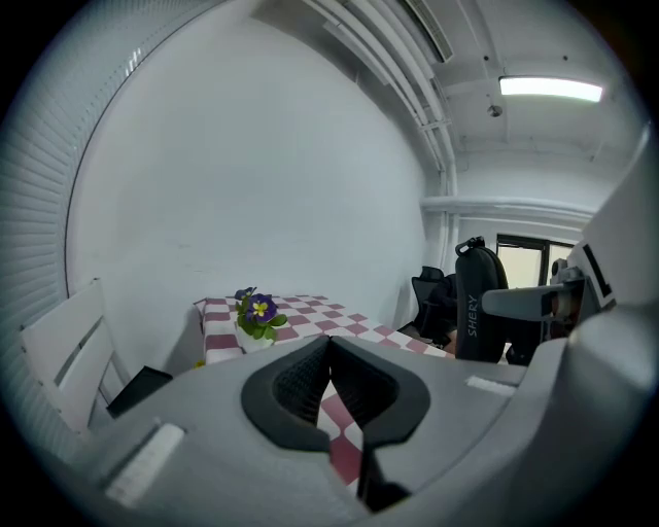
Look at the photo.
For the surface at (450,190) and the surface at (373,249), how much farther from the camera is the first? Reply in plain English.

Roughly 1.8 feet.

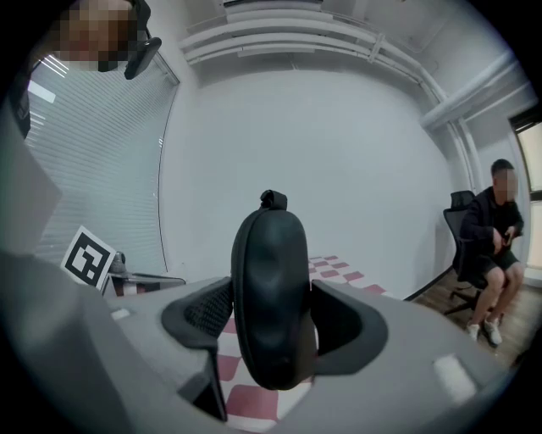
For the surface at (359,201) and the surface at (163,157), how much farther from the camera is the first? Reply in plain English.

Roughly 0.7 feet.

